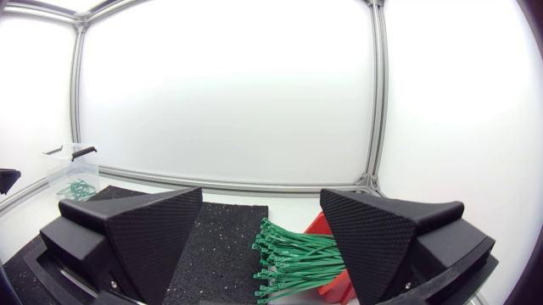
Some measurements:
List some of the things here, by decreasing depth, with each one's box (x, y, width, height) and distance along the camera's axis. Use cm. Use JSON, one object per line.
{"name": "black rubber mat", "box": [4, 186, 264, 119], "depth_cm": 31.1}
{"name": "red plastic bin", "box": [305, 212, 51, 93], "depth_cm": 20.9}

